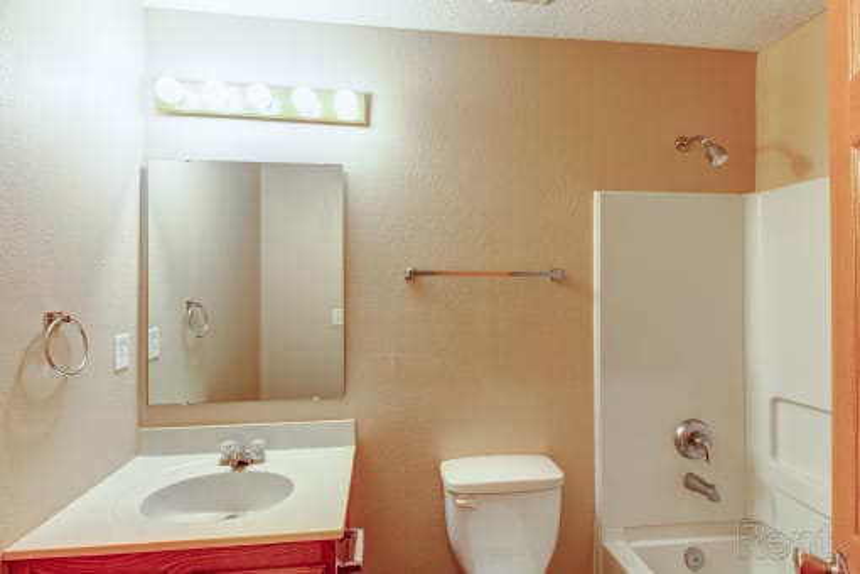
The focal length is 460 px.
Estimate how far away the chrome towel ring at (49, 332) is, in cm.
114.4
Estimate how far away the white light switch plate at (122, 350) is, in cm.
148.7
